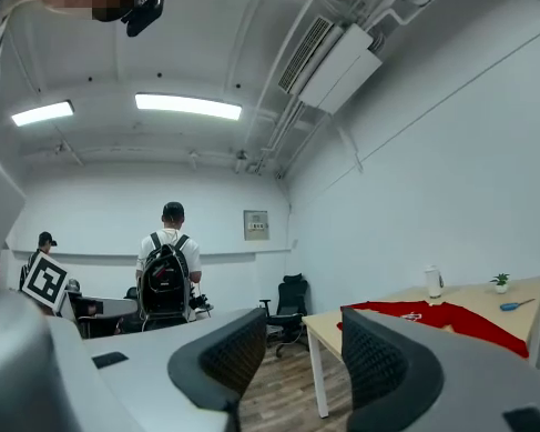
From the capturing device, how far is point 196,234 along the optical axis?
254.9 centimetres

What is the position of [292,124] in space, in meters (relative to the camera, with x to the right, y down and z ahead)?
(0.287, -1.328, 2.283)

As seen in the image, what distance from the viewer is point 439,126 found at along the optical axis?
83.7 cm

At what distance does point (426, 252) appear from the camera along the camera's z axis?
94.9 cm

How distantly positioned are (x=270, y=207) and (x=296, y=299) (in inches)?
65.48

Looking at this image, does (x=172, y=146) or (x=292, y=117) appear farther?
(x=172, y=146)

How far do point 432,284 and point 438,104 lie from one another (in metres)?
1.414

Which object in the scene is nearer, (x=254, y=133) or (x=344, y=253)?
(x=344, y=253)

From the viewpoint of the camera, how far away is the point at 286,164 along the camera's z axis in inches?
121.58

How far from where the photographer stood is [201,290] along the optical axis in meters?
2.359

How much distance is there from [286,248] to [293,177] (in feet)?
4.379

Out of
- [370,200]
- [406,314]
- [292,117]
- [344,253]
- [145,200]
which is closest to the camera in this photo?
[406,314]

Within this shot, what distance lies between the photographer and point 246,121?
94.56 inches

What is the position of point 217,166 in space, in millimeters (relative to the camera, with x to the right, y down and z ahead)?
(-959, -906, 3026)

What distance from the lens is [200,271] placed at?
48.40 inches

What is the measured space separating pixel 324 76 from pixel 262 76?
2.891 ft

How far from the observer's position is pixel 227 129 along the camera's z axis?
2.522 meters

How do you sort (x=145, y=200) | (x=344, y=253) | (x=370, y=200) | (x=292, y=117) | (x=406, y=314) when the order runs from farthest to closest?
1. (x=145, y=200)
2. (x=292, y=117)
3. (x=344, y=253)
4. (x=370, y=200)
5. (x=406, y=314)

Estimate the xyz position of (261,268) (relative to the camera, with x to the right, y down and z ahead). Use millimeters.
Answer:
(-161, 862, 2726)

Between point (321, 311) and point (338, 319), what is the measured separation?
168.4 centimetres

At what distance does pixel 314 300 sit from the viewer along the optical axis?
2.338 metres

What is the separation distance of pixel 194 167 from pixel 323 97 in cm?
218.3

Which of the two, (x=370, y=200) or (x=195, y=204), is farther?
(x=195, y=204)
